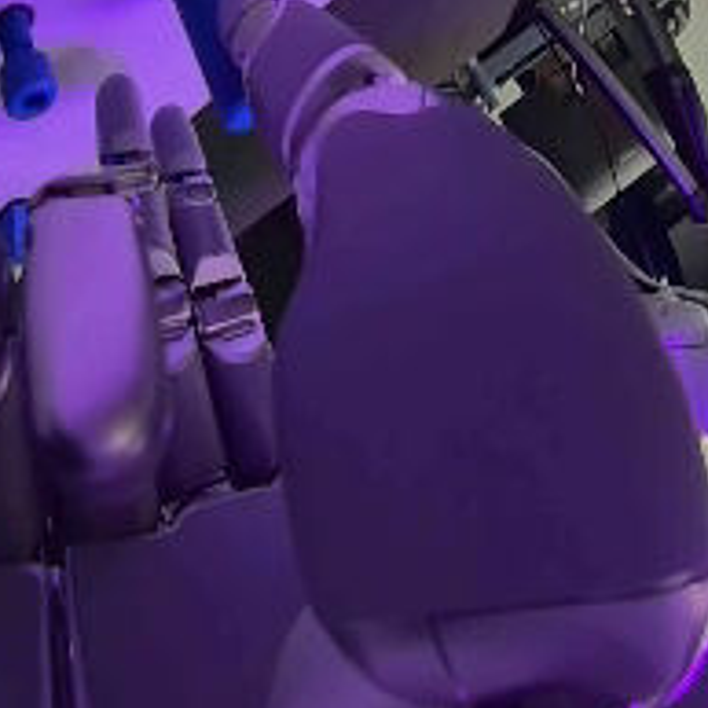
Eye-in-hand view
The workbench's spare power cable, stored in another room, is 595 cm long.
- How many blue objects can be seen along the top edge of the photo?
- There are two blue objects along the top edge.
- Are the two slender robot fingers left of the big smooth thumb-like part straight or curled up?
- Mostly straight
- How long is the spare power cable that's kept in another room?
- The spare power cable is 595 cm long.
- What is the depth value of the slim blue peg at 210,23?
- 0.103 m.
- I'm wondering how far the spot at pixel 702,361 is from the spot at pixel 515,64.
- 1.007 m.
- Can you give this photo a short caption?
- Robot hand under purple light
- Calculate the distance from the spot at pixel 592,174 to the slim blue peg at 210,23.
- 1.467 m.
